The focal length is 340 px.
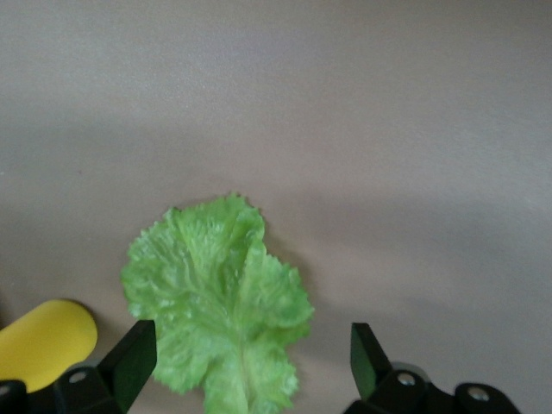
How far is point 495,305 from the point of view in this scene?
21.3 cm

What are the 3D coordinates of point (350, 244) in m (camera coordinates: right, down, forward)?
(0.046, 0.023, 0.211)

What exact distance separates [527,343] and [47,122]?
34.0 centimetres

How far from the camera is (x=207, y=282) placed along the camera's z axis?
204 mm

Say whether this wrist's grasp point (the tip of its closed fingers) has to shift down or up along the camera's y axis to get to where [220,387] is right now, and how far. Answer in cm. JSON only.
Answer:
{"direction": "down", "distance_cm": 5.3}

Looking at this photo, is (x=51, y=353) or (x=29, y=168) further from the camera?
(x=29, y=168)

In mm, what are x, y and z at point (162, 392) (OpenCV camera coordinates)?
(-83, 133, 239)

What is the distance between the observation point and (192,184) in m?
0.210

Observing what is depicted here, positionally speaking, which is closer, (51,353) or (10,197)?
(51,353)

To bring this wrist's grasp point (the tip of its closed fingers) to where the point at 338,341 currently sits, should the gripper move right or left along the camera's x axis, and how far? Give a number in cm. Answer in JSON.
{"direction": "right", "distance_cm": 5.1}

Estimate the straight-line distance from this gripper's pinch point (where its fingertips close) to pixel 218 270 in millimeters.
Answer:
50

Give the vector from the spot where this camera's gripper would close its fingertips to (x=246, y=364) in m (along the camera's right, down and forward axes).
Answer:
(-0.010, 0.040, 0.048)

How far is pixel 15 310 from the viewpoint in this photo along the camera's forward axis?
0.765 ft

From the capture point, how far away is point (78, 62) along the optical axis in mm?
200

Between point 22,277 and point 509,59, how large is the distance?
0.336m

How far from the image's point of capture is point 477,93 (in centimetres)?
19.0

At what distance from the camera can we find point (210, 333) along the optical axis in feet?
0.675

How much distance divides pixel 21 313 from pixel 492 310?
1.051 ft

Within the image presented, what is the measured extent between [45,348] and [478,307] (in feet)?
0.861

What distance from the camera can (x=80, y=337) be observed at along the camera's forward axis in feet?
0.692

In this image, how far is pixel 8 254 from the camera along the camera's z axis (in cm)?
22.6

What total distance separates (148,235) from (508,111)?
0.229 m

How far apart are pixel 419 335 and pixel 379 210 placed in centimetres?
9.0

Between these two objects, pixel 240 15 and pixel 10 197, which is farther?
pixel 10 197

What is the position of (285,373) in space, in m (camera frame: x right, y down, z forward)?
(0.005, 0.108, 0.218)
